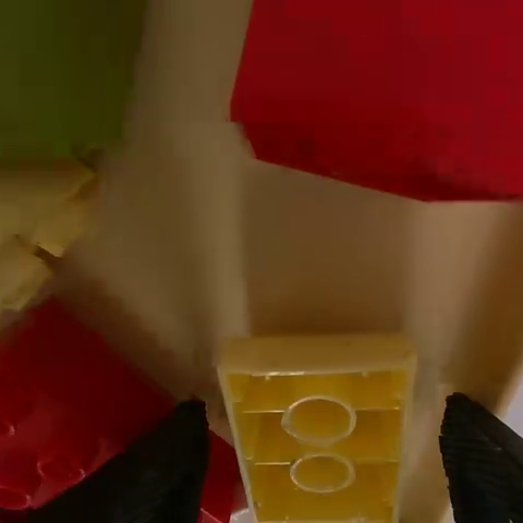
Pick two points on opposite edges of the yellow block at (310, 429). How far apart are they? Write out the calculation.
Physical size ≈ 3.7 cm
Opposite edges: (232, 429), (404, 429)
Size in the image = 404 − 232 = 172 px
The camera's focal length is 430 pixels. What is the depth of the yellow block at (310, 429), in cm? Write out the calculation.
Distance from the camera = focal length × physical size / size in the image = 430 × 3.7 / 172 = 9.2 cm
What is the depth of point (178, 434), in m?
0.077
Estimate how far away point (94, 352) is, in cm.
9.4
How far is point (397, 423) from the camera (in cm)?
9.4
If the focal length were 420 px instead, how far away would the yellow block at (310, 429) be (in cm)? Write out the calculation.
Distance from the camera = focal length × physical size / size in the image = 420 × 3.7 / 172 = 9.0 cm
